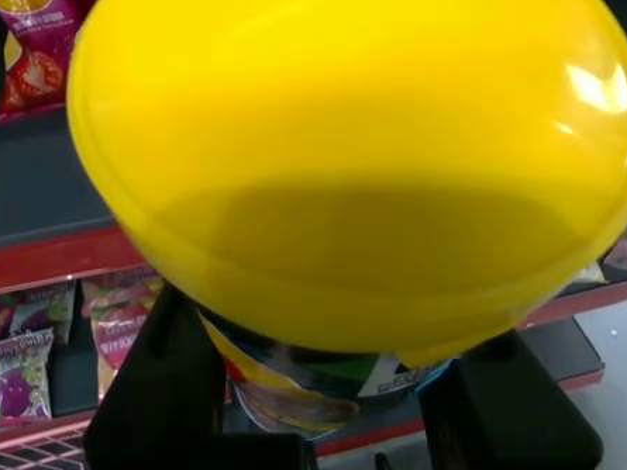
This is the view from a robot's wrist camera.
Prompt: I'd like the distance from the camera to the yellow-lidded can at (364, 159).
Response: 0.052 m.

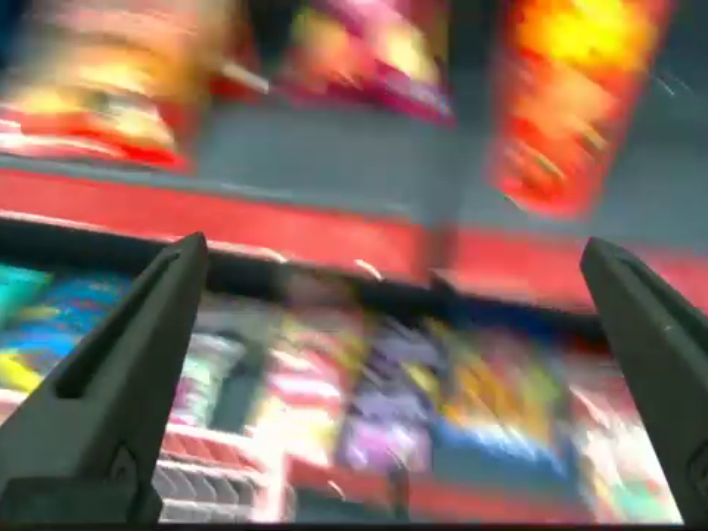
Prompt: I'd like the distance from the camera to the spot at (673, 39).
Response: 0.490 m.

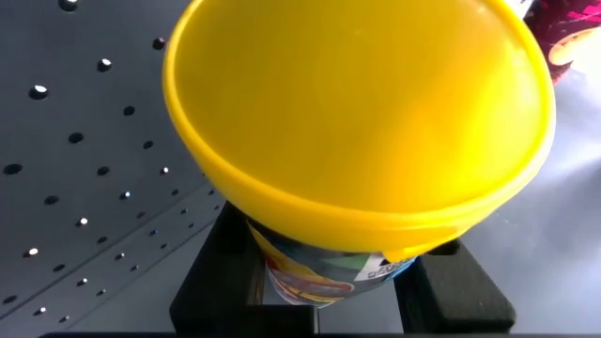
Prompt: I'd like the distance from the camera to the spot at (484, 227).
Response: 0.259 m.

